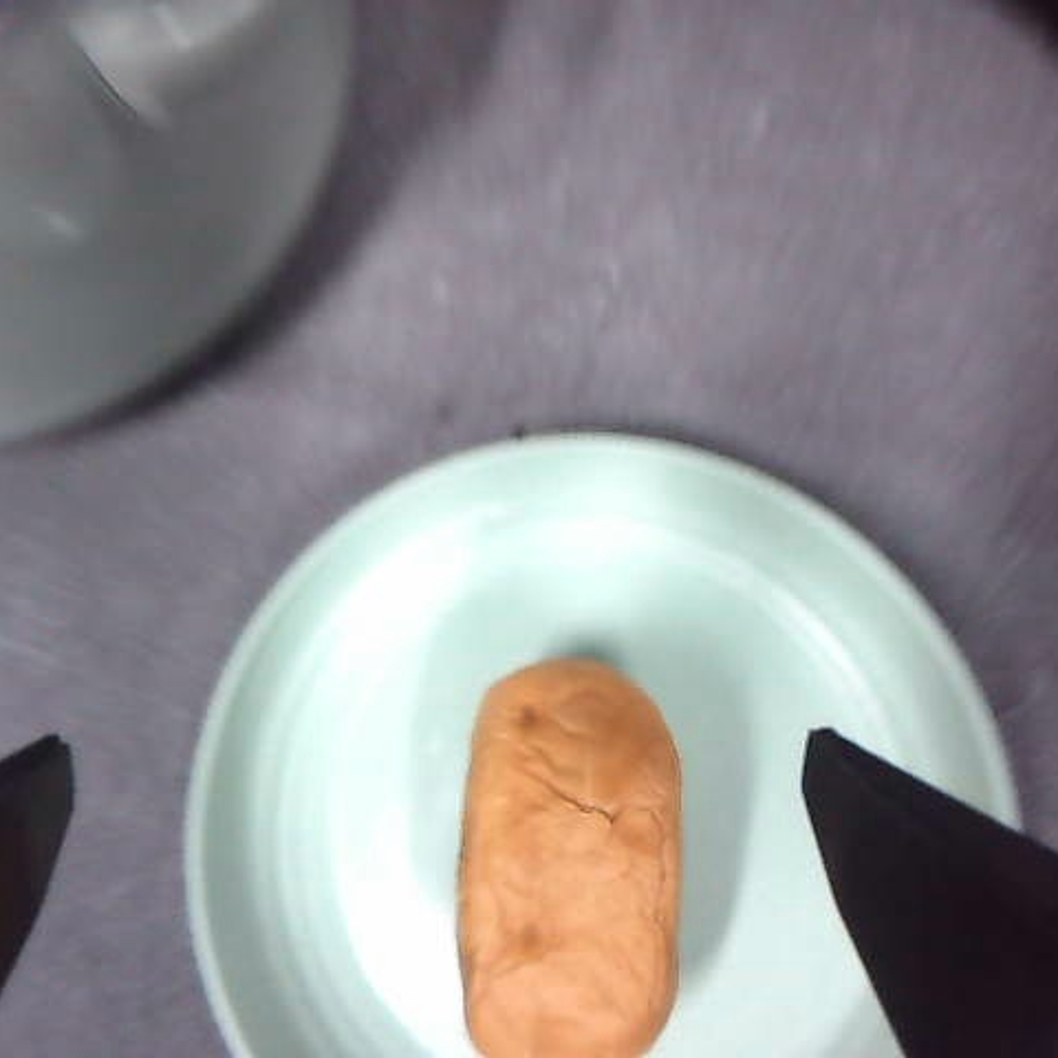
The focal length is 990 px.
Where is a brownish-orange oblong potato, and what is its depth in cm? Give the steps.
Position in the image: (567, 869)
Endpoints: (461, 858), (679, 858)
Apparent size = 679 − 461 = 218 px
Physical size ≈ 4.7 cm
Depth = focal length × physical size ÷ apparent size = 990 × 4.7 ÷ 218 = 21.3 cm
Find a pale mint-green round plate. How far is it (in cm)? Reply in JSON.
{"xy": [666, 560], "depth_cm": 26.9}
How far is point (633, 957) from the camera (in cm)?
21.0
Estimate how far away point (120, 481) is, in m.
0.322
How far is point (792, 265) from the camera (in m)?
0.291
